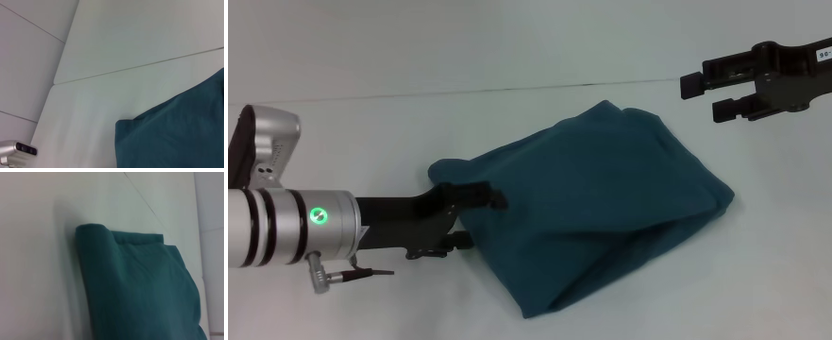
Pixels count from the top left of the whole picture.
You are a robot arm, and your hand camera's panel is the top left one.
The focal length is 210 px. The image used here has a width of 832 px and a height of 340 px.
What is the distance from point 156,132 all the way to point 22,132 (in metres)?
0.602

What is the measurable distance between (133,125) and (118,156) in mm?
76

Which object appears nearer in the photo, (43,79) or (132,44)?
(132,44)

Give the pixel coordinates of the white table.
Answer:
[122, 45]

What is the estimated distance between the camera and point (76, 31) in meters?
0.925

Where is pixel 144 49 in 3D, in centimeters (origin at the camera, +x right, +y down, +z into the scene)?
(7.9, -9.3, 56.2)

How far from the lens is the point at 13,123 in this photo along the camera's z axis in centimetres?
81.2

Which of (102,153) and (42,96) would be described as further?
(42,96)

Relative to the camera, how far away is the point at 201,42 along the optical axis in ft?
1.451

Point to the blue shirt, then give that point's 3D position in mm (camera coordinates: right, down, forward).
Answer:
(175, 133), at (114, 90, 399)

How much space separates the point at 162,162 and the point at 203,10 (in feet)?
1.096

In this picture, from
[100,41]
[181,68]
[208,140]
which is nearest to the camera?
[208,140]

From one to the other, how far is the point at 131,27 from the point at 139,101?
255mm

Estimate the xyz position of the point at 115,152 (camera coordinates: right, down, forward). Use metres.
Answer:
(0.003, 0.156, 0.489)

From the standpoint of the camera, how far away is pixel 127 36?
639 mm

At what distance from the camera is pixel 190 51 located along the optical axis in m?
0.452

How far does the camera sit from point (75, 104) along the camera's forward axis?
2.293 ft

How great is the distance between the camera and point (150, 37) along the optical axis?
22.16 inches

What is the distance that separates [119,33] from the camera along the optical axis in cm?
67.7
